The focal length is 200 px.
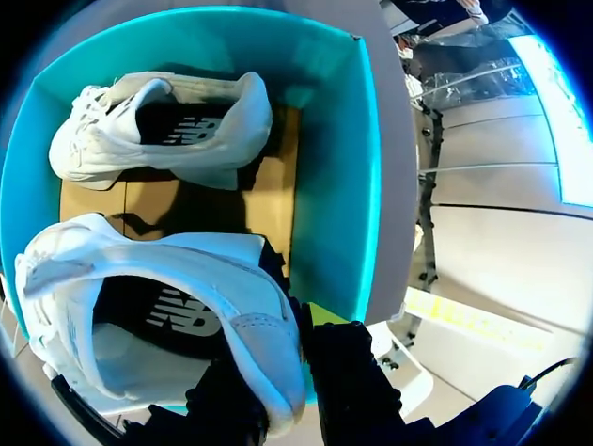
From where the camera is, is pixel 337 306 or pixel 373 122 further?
pixel 337 306

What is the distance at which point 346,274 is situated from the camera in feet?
0.421

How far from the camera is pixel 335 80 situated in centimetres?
14.5

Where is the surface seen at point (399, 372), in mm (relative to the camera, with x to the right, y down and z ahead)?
(998, 1417, 1308)

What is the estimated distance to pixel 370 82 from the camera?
0.106m

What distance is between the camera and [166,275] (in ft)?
0.237

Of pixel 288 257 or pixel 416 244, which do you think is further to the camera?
pixel 416 244

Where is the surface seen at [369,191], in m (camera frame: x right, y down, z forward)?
(0.043, -0.019, 0.110)

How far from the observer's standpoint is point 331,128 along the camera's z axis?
15.5 centimetres

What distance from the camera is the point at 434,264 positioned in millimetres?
1394

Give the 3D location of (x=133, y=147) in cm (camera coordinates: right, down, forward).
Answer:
(-11.0, -5.2, 9.4)

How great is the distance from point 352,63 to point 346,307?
18.4cm

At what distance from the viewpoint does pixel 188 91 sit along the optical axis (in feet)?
0.407

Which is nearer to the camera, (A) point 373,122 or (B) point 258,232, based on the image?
(A) point 373,122

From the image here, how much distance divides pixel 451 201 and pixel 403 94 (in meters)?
1.186

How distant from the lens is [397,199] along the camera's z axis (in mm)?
303

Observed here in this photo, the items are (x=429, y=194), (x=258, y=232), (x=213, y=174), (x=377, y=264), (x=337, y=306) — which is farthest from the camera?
(x=429, y=194)

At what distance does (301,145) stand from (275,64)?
103 mm

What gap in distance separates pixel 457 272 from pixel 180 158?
5.526 ft

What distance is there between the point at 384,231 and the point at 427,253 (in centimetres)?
154.9

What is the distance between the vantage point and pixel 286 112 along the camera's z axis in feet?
0.738

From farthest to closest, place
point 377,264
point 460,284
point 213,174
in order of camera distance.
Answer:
1. point 460,284
2. point 377,264
3. point 213,174

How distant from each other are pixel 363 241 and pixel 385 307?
0.275m
